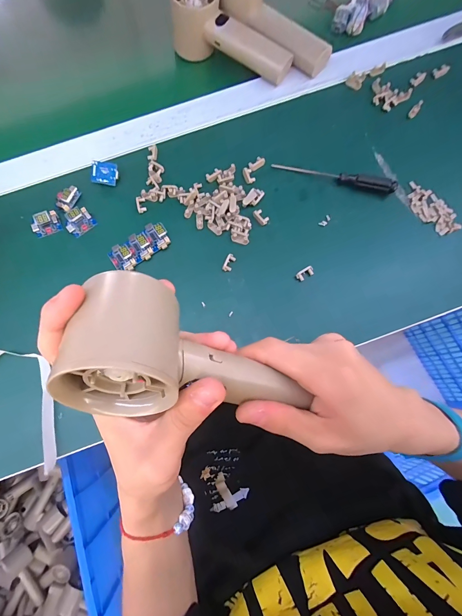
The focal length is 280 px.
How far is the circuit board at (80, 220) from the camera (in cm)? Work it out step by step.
Edges: (66, 229), (89, 212)
Real span ≈ 3.1 cm
Span in the image = √((89 − 66)² + (229 − 212)²) = 29 px
Distance from the camera = focal length × real span ÷ span in the image = 280 × 3.1 ÷ 29 = 29.9 cm
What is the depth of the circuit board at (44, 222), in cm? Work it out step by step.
Edges: (31, 228), (60, 219)
Real span ≈ 3.3 cm
Span in the image = √((60 − 31)² + (228 − 219)²) = 30 px
Distance from the camera = focal length × real span ÷ span in the image = 280 × 3.3 ÷ 30 = 30.8 cm
